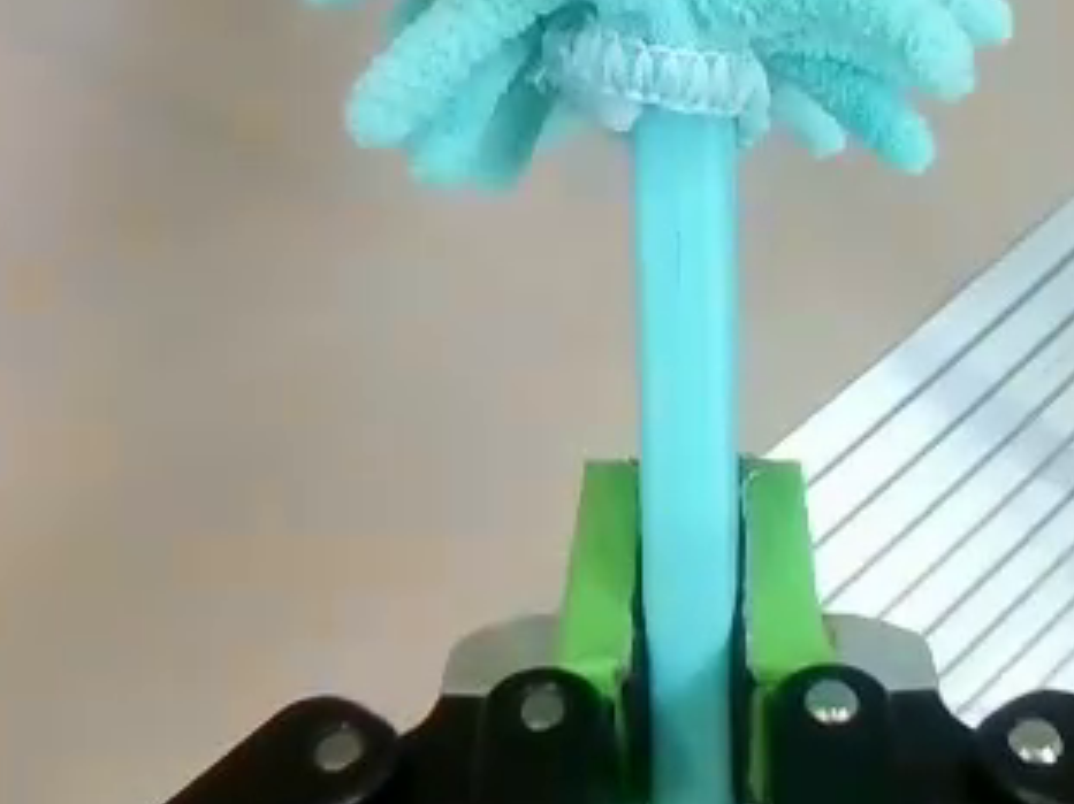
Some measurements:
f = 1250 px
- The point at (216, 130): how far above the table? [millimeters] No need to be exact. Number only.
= 0
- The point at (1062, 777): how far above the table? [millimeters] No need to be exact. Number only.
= 286
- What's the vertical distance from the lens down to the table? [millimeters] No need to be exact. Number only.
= 356
